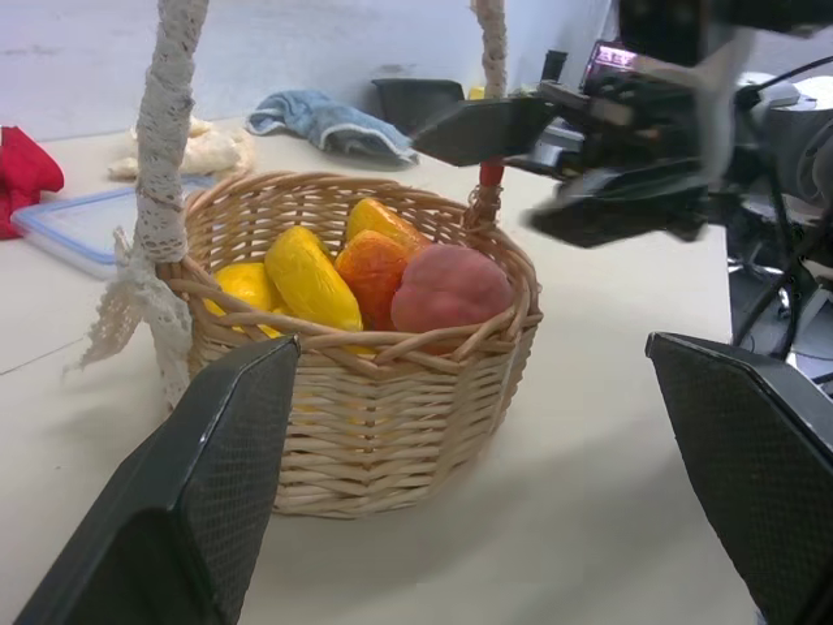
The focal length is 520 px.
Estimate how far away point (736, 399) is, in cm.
7.5
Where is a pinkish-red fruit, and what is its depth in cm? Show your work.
Location: (453, 289)
Edge pixels: (395, 293), (507, 276)
Apparent size = √((507 − 395)² + (293 − 276)²) = 113 px
Real size ≈ 6.0 cm
Distance = focal length × real size ÷ apparent size = 520 × 6.0 ÷ 113 = 27.6 cm
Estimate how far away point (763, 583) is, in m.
0.068
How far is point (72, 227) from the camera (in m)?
0.443
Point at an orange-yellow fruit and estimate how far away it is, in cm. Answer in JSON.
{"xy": [374, 271], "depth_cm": 29.5}
